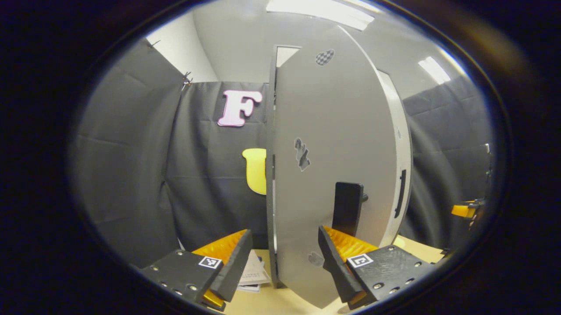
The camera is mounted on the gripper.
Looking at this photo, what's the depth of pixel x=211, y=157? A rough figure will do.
The depth is 0.75 metres.
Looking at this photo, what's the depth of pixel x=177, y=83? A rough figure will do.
The depth is 0.67 metres.
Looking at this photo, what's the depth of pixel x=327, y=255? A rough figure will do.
The depth is 0.09 metres.
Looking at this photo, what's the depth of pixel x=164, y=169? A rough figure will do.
The depth is 0.60 metres.
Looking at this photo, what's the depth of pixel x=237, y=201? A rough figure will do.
The depth is 0.75 metres.
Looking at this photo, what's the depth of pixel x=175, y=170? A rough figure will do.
The depth is 0.65 metres.
